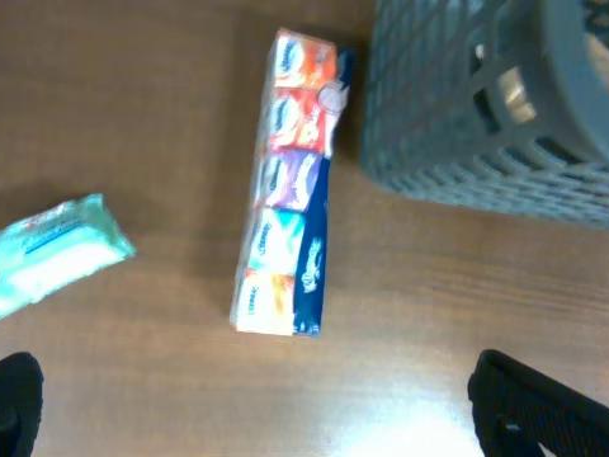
Would a block dropped immediately to the image-left of the teal wipes packet at 69,241 crowd the space between the teal wipes packet at 69,241 and the wipes pack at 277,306?
a: no
b: yes

a: no

A vertical line sweeps across the photo from left to right. Which does it reach last, the teal wipes packet at 69,241 or the wipes pack?
a: the wipes pack
b: the teal wipes packet

a: the wipes pack

